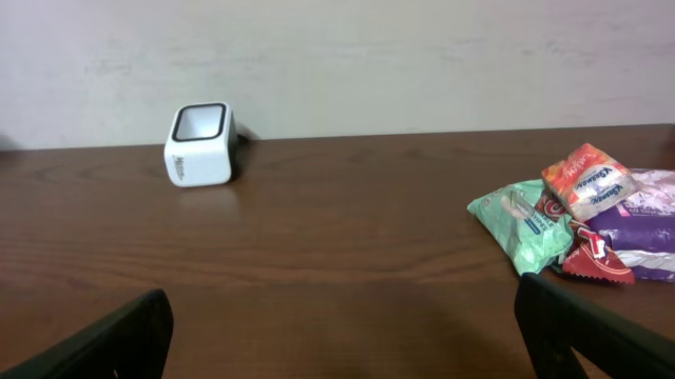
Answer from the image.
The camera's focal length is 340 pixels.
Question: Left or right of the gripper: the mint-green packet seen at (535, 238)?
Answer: Measured against the claw, the mint-green packet seen at (535, 238) lies right.

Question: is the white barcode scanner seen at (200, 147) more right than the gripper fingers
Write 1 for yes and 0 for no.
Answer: 0

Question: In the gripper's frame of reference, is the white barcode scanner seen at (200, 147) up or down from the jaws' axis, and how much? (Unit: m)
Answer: The up/down offset of the white barcode scanner seen at (200, 147) from the tool axis, in the gripper's frame, is 0.07 m down.

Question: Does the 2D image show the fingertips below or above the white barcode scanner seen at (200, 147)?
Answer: The fingertips appear below the white barcode scanner seen at (200, 147) in the 2D image.

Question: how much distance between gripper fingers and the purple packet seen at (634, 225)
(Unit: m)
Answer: The straight-line distance between the gripper tips and the purple packet seen at (634, 225) is 0.32 m.

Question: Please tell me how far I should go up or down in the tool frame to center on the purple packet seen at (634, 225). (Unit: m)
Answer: The TCP, moving up or down in the end effector's frame to center on the purple packet seen at (634, 225), needs to go 0.08 m down.

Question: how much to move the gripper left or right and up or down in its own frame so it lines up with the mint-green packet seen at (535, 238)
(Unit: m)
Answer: The sideways and vertical offset from the gripper's axis to the mint-green packet seen at (535, 238) is 0.18 m right and 0.10 m down.

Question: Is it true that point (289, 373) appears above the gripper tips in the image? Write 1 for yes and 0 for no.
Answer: 0.

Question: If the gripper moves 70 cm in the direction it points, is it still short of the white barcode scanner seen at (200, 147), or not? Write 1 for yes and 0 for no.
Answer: 0

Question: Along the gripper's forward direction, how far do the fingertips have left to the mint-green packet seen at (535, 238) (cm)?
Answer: The mint-green packet seen at (535, 238) lies ahead of the gripper tips, along the gripper axis, by 19 cm.

